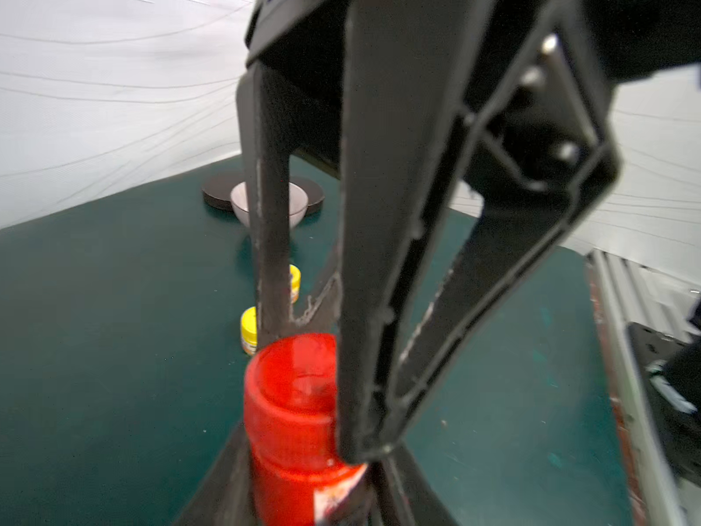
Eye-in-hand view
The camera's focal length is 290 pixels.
[request] Find the distance between the point at x=160, y=203 and the camera. Answer in a sentence.
[reply] From where the picture was taken, the point at x=160, y=203 is about 448 mm away.
[request] What's the 3D distance the point at x=187, y=126 to the point at x=113, y=144? Answer in a sentence.
[reply] The distance of the point at x=187, y=126 from the point at x=113, y=144 is about 138 mm.
[request] Note to self: check how much farther the point at x=531, y=452 is from the camera than the point at x=44, y=408. Answer in a sentence.
[reply] Taking the point at x=44, y=408 as the reference, the point at x=531, y=452 is farther away by 66 mm.
[request] From the camera's point of view, is the point at x=113, y=144 more than 800 mm away? True or false?
[reply] false
